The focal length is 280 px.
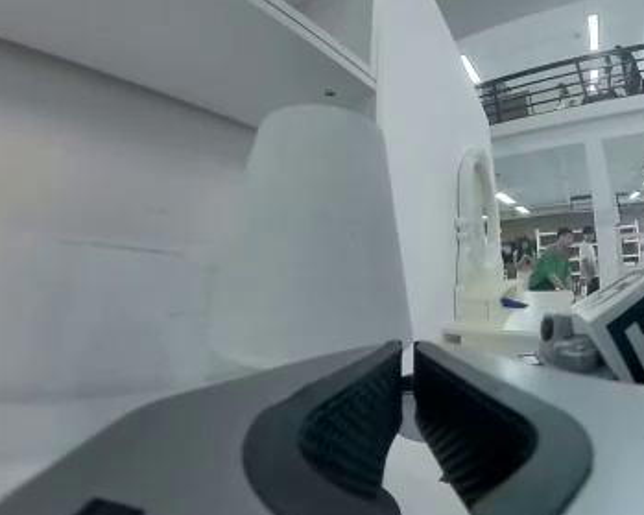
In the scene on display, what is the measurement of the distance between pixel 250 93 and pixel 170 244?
249 mm

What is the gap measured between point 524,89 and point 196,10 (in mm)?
4616

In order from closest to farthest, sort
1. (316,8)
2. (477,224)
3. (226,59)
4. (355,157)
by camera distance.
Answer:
1. (355,157)
2. (226,59)
3. (316,8)
4. (477,224)

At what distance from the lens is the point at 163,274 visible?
0.413 m

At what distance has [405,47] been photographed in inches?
31.27

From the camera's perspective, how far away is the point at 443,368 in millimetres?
84

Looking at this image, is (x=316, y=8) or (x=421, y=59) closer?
(x=316, y=8)

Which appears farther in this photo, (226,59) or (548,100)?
(548,100)

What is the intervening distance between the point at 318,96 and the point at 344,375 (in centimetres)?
38.1

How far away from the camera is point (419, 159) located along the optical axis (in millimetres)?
853

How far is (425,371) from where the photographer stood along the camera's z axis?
0.315 ft

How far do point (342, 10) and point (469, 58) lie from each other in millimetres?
5407

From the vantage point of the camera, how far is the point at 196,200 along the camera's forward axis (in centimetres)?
44.1

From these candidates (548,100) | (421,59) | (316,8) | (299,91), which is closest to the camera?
(299,91)

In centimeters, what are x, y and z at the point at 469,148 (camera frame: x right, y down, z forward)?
(79.2, -59.3, 127.2)

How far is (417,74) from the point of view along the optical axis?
86.1cm

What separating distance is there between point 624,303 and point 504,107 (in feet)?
14.691

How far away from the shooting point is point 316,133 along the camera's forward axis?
181 mm

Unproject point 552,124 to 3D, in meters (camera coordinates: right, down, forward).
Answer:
(2.841, -1.632, 2.368)

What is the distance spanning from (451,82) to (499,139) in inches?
106.44

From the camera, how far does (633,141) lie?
1.725 meters

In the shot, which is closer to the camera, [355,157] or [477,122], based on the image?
[355,157]

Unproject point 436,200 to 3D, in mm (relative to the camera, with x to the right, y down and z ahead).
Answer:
(421, -209, 947)
